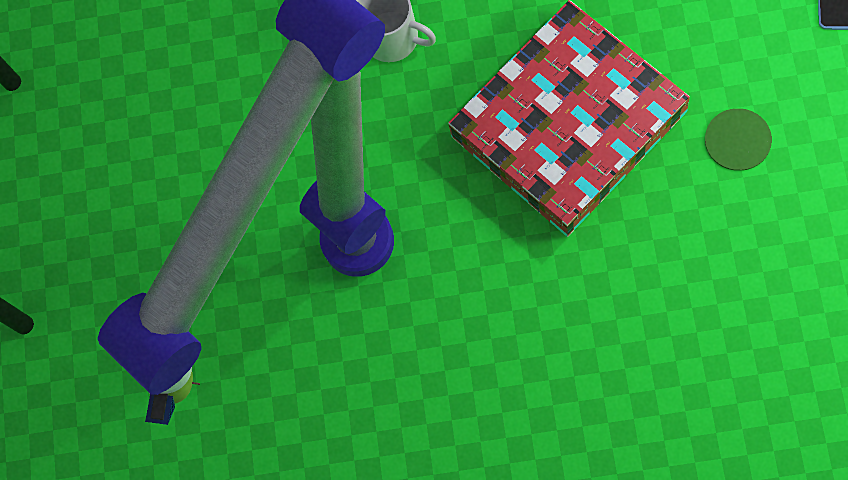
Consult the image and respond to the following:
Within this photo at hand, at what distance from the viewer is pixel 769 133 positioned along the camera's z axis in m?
2.031

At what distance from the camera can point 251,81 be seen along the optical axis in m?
2.143

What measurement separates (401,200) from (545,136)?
226mm

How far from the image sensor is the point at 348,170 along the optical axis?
175.0cm

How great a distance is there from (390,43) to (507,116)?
7.95 inches

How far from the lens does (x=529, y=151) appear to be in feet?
6.572

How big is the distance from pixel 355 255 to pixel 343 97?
455 millimetres

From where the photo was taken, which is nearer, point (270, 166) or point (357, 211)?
point (270, 166)

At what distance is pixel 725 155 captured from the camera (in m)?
2.028

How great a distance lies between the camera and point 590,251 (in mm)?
2013

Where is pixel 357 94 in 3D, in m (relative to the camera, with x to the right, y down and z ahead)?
(-0.074, -0.162, 1.612)

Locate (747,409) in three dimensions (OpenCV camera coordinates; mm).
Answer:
(431, 226, 1928)

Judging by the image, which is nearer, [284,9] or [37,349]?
[284,9]

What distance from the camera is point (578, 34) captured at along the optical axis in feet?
6.712

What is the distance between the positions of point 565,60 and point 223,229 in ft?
2.248

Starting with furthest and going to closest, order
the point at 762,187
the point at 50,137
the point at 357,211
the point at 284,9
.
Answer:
the point at 50,137, the point at 762,187, the point at 357,211, the point at 284,9

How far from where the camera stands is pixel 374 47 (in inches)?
60.03
